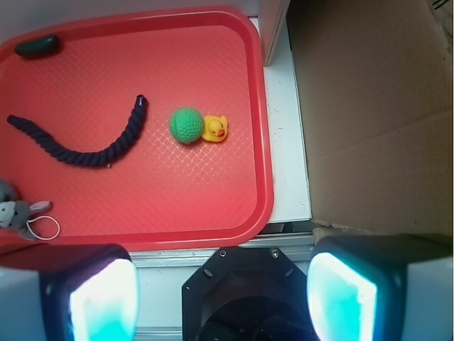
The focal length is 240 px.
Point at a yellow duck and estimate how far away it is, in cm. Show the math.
Location: (215, 126)
Endpoints: (214, 141), (215, 117)
Size in the image = √((215 − 214)² + (141 − 117)²) = 24 px
Real size ≈ 2.9 cm
Depth = focal length × real size ÷ size in the image = 240 × 2.9 ÷ 24 = 29.0 cm
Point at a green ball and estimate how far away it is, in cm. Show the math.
Location: (186, 120)
Endpoints: (178, 109), (194, 140)
Size in the image = √((194 − 178)² + (140 − 109)²) = 35 px
Real size ≈ 3.9 cm
Depth = focal length × real size ÷ size in the image = 240 × 3.9 ÷ 35 = 26.7 cm
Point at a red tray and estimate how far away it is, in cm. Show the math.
Location: (172, 195)
Endpoints: (123, 15), (142, 249)
Size in the image = √((142 − 123)² + (249 − 15)²) = 235 px
Real size ≈ 30.0 cm
Depth = focal length × real size ÷ size in the image = 240 × 30.0 ÷ 235 = 30.6 cm
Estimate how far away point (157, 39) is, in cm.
30.8
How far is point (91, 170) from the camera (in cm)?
29.6
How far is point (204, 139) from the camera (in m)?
0.295
